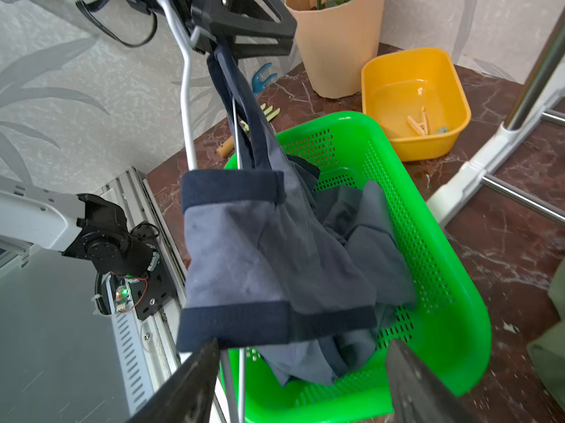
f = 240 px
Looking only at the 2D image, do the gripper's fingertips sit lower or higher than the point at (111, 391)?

higher

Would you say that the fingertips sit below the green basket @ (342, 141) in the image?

yes

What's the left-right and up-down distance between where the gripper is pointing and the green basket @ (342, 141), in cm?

right by 7.0 cm and up by 0.5 cm

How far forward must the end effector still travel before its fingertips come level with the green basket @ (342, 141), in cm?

around 36.8 cm

